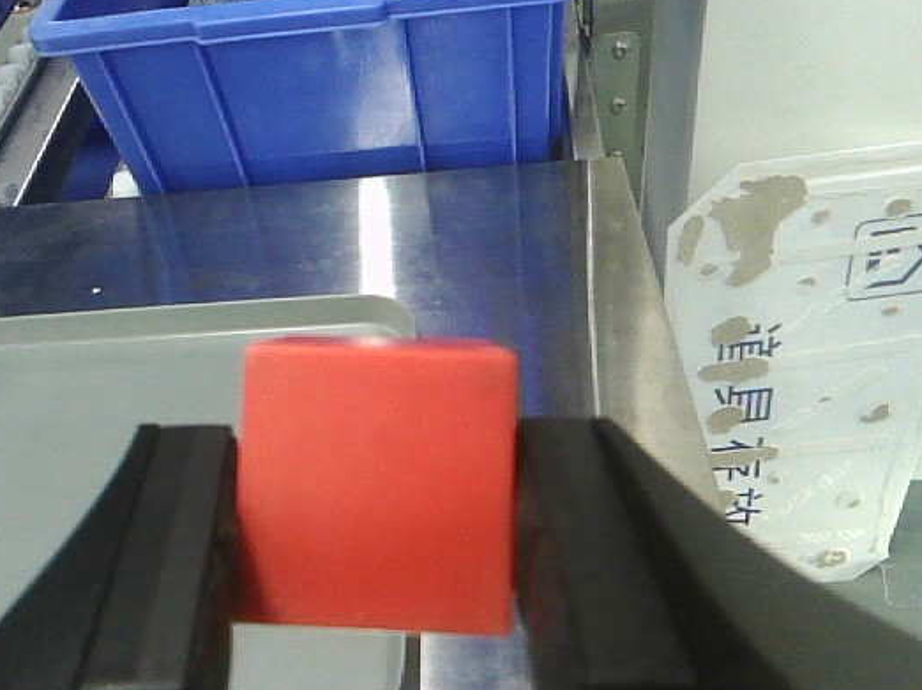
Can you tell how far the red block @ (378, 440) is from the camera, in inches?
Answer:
4.0 in or so.
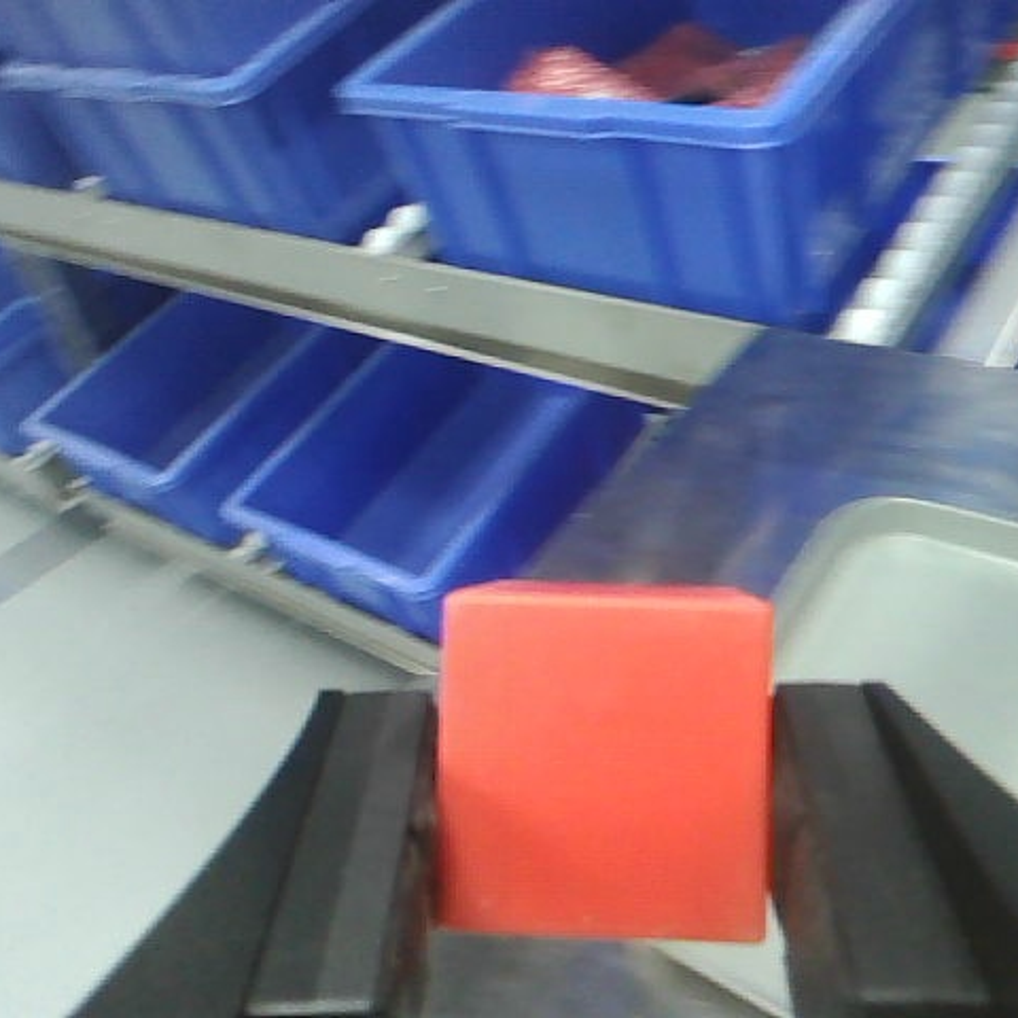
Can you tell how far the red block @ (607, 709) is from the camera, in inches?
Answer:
4.3 in or so.
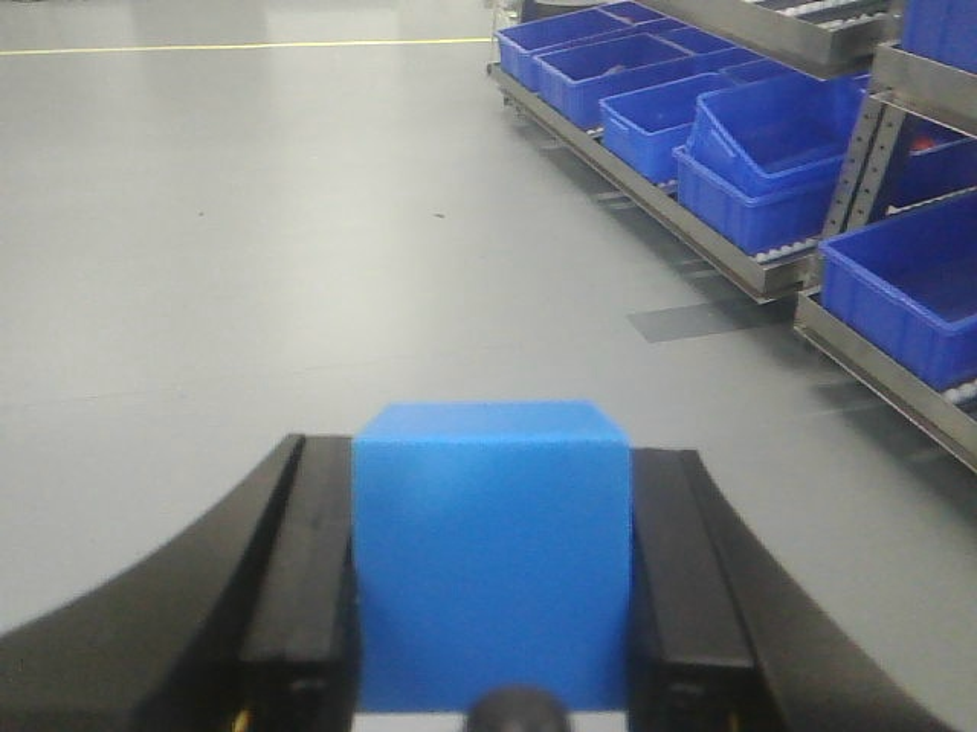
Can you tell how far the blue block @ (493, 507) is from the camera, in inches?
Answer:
3.7 in or so.
